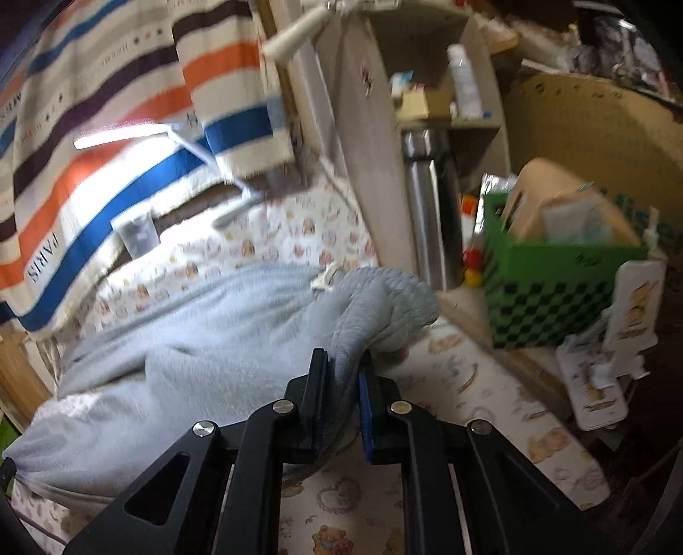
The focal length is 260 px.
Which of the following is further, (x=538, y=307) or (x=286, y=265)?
(x=286, y=265)

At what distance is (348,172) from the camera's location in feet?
1.654

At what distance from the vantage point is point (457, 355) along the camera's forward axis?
0.259m

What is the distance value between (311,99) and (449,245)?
42.2 cm

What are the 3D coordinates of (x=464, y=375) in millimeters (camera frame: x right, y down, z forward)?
(124, 88, 234)

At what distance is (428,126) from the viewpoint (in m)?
0.314

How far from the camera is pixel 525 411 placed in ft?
0.575

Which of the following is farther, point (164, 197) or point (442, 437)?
point (164, 197)

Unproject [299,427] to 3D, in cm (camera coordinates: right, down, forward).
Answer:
(-1.3, 4.3, 7.3)

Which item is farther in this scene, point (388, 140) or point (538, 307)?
point (388, 140)

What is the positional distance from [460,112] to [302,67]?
0.346 metres

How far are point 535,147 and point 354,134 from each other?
378 millimetres

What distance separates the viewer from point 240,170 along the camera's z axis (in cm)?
39.5

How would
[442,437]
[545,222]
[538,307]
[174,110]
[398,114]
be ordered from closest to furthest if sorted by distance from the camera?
[442,437], [545,222], [538,307], [398,114], [174,110]

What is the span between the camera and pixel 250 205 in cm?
49.6

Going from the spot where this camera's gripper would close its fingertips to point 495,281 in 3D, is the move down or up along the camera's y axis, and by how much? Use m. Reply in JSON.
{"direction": "up", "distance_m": 0.044}

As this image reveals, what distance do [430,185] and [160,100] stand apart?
547 mm

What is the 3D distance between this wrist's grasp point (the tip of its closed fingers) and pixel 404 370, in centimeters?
15.7

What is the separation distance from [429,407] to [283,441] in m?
0.189

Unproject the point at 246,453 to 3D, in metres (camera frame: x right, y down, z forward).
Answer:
(-0.025, 0.044, 0.056)

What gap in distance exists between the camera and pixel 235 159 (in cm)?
38.6

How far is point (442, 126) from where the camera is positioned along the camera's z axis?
1.055ft

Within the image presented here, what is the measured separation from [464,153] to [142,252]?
728mm

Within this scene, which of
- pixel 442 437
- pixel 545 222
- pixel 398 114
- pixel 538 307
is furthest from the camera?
pixel 398 114

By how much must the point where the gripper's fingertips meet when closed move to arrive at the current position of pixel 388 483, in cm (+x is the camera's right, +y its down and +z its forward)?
(3.5, 11.5, 3.1)

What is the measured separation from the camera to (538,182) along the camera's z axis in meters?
0.159

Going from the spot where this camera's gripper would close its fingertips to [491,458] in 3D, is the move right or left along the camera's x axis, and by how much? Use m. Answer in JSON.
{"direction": "right", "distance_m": 0.040}
